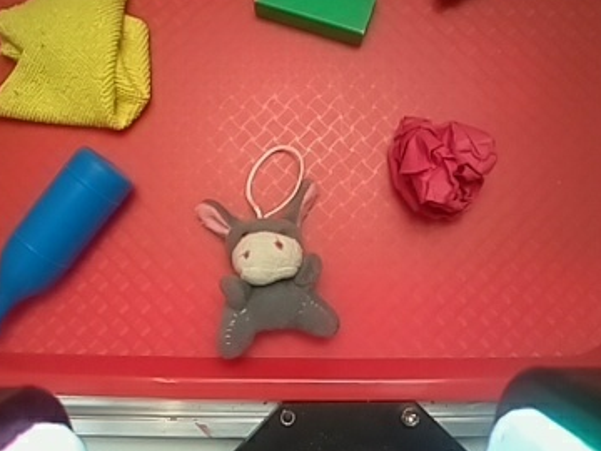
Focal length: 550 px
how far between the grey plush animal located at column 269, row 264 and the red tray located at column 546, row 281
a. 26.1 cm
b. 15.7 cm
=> b
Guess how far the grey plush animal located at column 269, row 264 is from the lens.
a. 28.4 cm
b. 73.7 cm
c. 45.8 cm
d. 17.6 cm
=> a
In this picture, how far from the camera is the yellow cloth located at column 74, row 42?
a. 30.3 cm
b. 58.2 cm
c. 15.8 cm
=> a
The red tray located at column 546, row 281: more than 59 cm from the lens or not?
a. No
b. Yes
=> a
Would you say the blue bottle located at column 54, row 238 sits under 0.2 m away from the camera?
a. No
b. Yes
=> a
